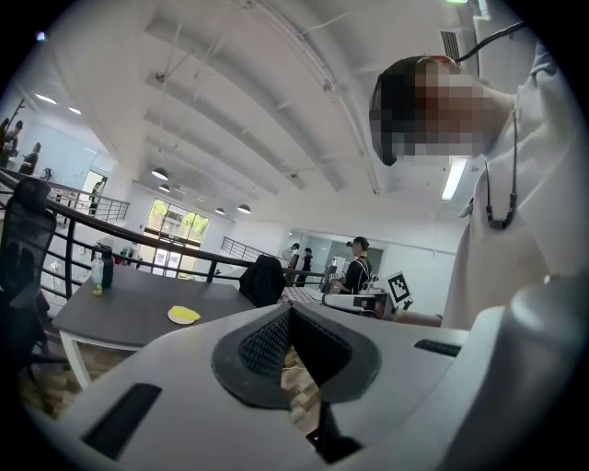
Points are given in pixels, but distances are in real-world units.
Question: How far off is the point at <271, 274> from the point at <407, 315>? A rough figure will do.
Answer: 109cm or so.

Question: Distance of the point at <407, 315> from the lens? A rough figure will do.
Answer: Roughly 24cm.

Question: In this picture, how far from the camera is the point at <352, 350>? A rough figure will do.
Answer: 5cm or so.

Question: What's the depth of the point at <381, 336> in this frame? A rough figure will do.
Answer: Approximately 6cm.

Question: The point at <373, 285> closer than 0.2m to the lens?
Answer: No.

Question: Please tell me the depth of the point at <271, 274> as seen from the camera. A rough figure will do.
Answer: I'd say 122cm.

